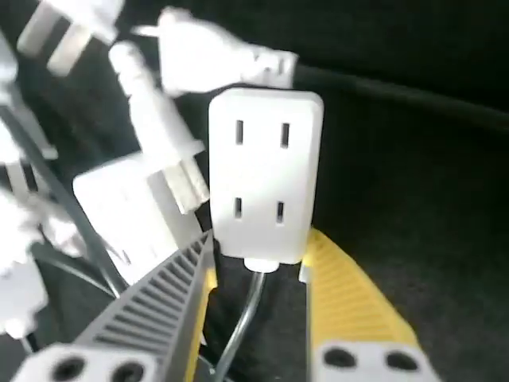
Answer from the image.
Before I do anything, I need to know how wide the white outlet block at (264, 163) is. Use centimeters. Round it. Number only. 3
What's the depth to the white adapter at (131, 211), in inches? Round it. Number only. 5
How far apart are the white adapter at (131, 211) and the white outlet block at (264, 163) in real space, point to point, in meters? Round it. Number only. 0.06
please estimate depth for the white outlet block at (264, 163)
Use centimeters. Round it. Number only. 10
